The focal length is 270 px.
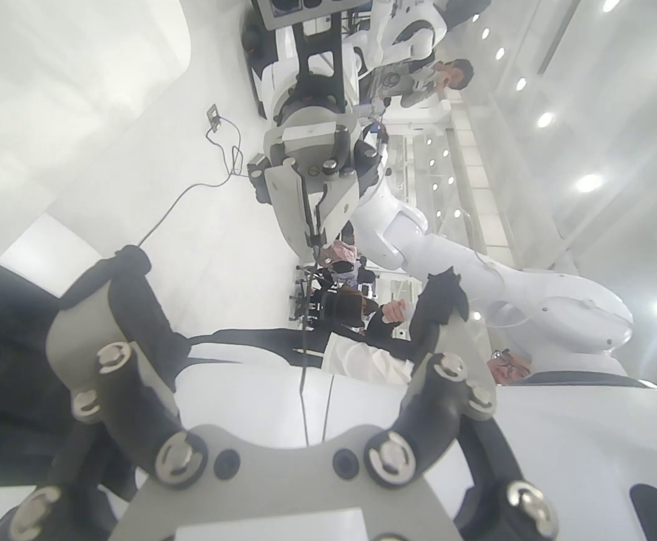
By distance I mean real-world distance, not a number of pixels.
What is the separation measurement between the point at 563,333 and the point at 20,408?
88.8cm

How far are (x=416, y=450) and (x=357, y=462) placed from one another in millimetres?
16

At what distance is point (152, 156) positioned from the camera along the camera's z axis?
1170mm

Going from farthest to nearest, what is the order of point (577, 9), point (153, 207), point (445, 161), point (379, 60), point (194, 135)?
1. point (445, 161)
2. point (577, 9)
3. point (379, 60)
4. point (194, 135)
5. point (153, 207)

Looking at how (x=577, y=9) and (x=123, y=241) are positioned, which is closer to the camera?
(x=123, y=241)

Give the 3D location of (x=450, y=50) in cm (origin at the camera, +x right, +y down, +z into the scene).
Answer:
(239.4, -444.8, 589.0)

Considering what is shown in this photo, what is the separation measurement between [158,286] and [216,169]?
85.4cm

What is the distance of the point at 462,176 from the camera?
5595 millimetres

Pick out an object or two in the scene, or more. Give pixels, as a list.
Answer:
- zip tie (303,389)

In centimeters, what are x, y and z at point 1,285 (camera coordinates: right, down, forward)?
(-57.5, 2.5, 41.3)

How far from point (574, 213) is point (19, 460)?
5.337 m

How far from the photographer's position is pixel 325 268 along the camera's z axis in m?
4.277

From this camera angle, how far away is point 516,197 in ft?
16.359

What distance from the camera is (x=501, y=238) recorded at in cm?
500.6

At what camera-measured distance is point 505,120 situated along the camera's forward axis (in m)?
5.223

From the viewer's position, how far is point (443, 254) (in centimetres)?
47.3

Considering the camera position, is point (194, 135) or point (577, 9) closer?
point (194, 135)

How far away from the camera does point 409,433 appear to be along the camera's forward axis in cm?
7.1
